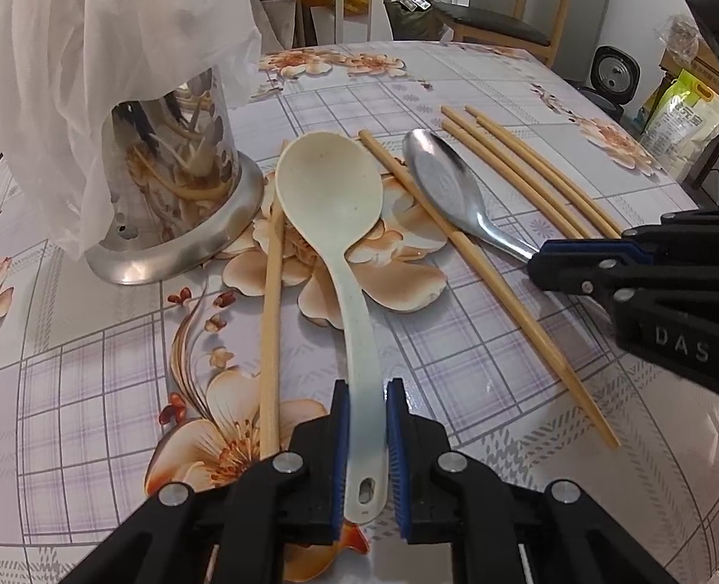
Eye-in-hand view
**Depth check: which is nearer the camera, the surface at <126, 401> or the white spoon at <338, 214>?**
The surface at <126, 401> is the nearer one.

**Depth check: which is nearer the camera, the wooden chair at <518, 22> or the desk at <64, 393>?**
The desk is the nearer one.

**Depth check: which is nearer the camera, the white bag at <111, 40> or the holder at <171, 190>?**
The white bag is the nearer one.

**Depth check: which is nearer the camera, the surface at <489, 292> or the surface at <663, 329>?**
The surface at <663, 329> is the nearer one.

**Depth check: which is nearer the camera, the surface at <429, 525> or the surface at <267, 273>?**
The surface at <429, 525> is the nearer one.

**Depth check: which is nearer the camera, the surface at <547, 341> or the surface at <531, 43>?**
The surface at <547, 341> is the nearer one.

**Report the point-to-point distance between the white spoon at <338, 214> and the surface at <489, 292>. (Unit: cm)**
8.1cm

